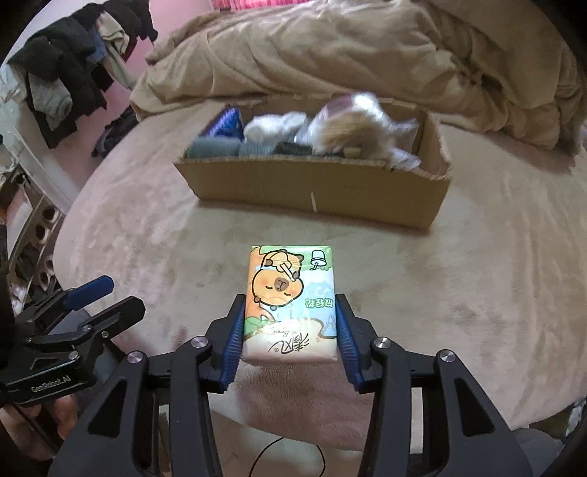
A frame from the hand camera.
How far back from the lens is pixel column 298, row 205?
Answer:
8.4 inches
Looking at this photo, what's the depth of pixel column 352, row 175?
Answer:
6.2 inches
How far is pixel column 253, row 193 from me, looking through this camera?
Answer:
8.5 inches
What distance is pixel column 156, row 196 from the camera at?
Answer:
11.1 inches
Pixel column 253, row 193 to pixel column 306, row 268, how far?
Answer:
5.0 inches
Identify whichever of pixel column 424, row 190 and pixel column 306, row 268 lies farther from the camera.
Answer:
pixel column 424, row 190
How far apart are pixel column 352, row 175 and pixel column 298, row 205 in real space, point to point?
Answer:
2.7 inches
